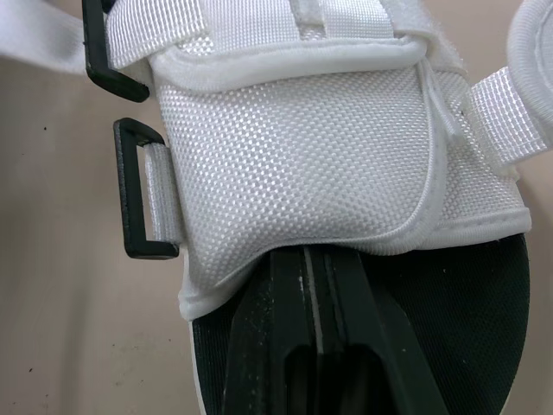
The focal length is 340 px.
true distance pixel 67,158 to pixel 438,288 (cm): 13
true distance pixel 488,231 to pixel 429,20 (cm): 6
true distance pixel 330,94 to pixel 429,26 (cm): 3
